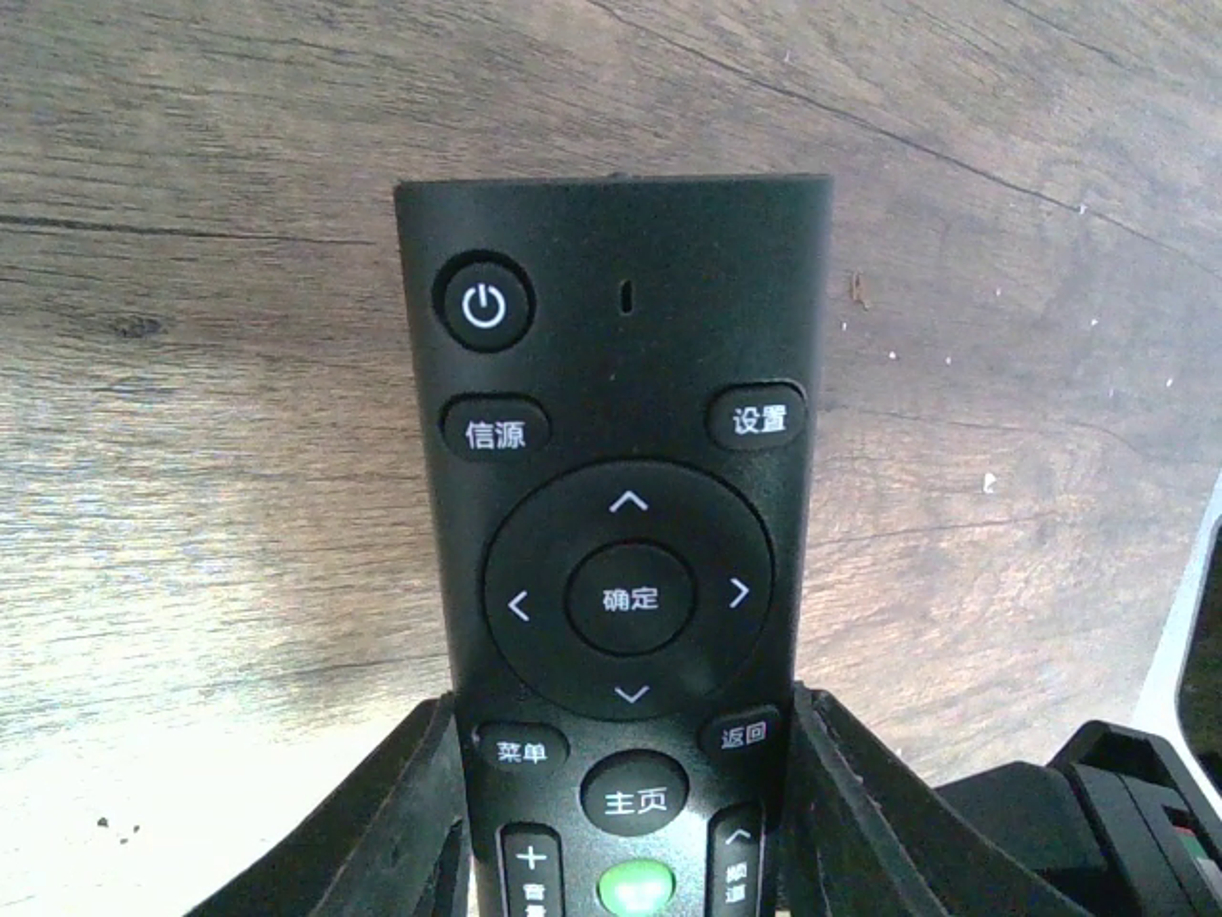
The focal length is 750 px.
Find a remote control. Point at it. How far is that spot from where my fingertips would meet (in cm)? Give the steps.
Where the fingertips would meet: pixel (623, 737), depth ≈ 9.5 cm
Remote control: pixel (613, 329), depth ≈ 6.6 cm
Ahead = object depth - fingertip depth = 6.6 - 9.5 = -2.9 cm
Right of the fingertips ≈ -0.1 cm
Down from the fingertips ≈ -4.7 cm
Total distance = sqrt(ahead^2 + right^2 + down^2) = sqrt((-2.9)^2 + (-0.1)^2 + (-4.7)^2) = 5.5 cm
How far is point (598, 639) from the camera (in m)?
0.075
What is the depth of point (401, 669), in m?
0.155
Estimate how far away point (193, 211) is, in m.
0.111
